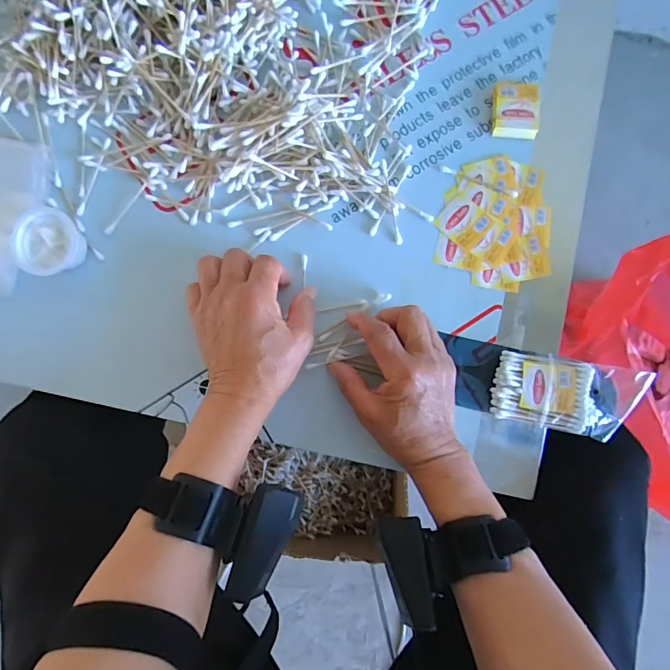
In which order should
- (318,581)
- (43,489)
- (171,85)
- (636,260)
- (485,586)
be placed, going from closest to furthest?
(485,586) → (43,489) → (171,85) → (636,260) → (318,581)

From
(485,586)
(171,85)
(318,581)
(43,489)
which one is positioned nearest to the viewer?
(485,586)

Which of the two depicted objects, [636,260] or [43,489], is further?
[636,260]

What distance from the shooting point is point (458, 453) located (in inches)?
13.34

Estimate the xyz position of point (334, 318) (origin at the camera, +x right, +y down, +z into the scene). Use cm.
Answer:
(-0.1, -1.5, 38.2)

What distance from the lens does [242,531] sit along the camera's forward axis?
278 mm

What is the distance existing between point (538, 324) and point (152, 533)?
0.344 meters

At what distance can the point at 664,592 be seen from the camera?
835 millimetres

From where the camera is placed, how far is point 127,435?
37.2cm

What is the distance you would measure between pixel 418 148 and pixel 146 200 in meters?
0.250

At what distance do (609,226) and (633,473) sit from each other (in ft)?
2.669

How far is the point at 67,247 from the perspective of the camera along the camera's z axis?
1.177 ft

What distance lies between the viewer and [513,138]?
401 mm

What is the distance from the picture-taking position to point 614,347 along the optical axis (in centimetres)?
60.6

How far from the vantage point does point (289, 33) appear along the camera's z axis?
40.0cm

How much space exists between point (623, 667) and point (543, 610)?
11.6 centimetres

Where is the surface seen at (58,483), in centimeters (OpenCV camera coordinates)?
(-21.4, 11.5, 33.6)

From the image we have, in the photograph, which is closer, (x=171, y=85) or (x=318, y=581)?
(x=171, y=85)

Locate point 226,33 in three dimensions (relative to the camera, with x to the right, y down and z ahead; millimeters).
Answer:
(-91, -252, 364)

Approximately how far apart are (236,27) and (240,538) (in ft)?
1.303

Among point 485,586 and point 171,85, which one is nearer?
point 485,586

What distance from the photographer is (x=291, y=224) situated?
38.6 cm

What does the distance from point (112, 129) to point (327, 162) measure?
195 mm
